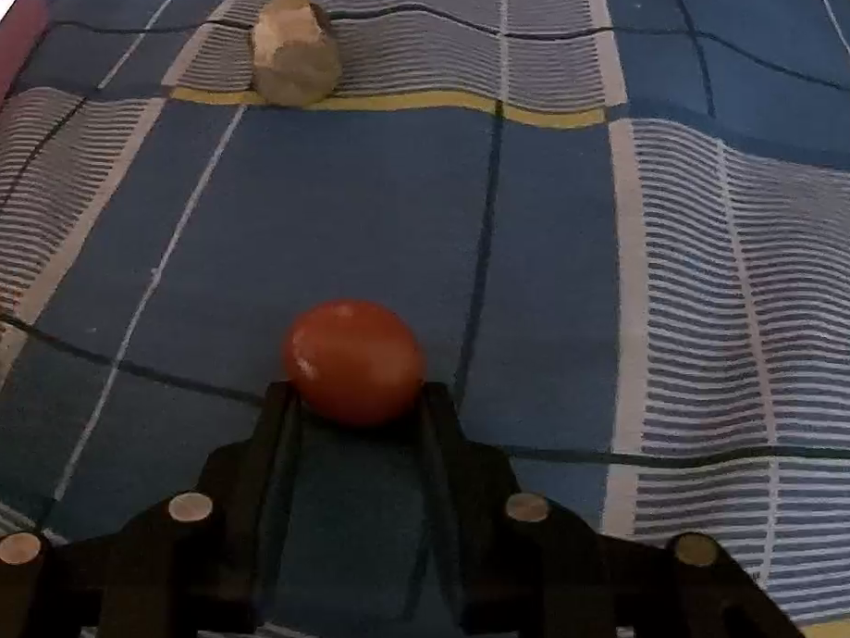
The width of the red tomato @ <355, 363> is 3 cm.
